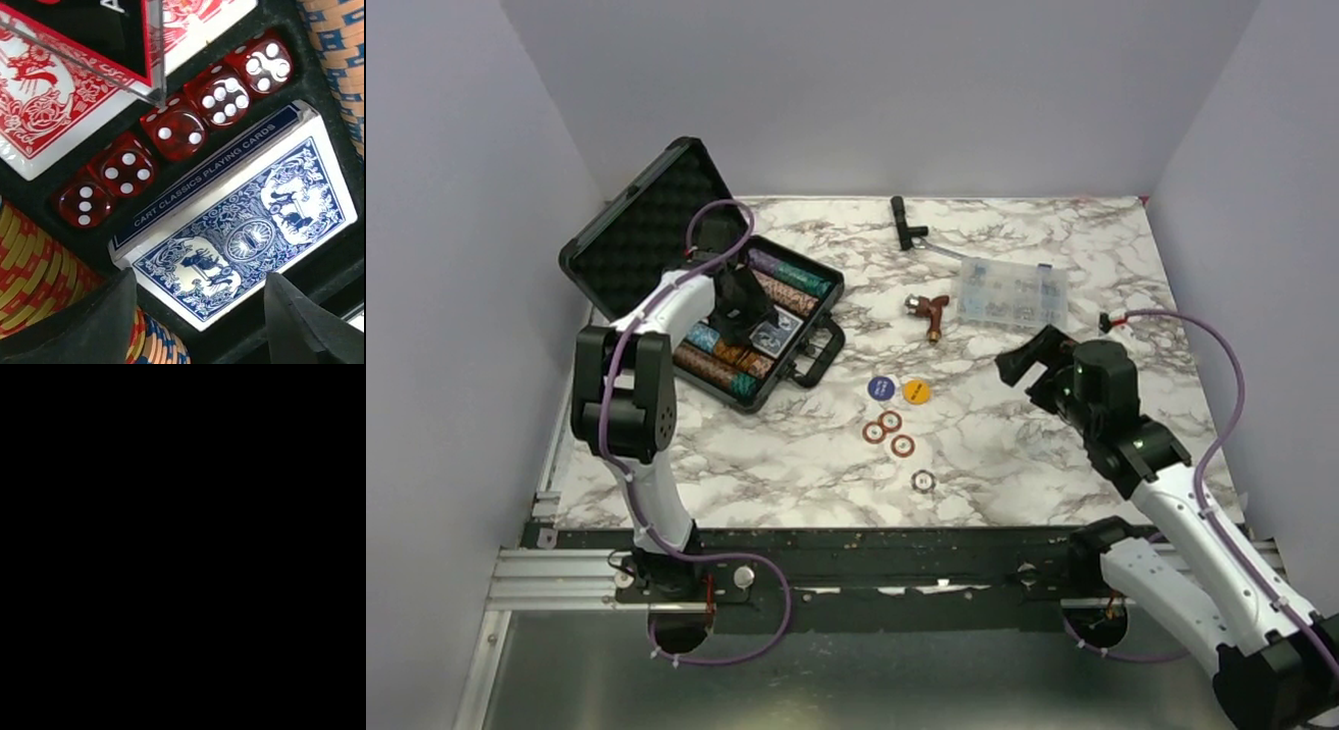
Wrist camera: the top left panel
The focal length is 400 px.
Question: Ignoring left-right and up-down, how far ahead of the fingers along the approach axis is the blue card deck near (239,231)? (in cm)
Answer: 1.7

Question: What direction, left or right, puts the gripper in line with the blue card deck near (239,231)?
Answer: right

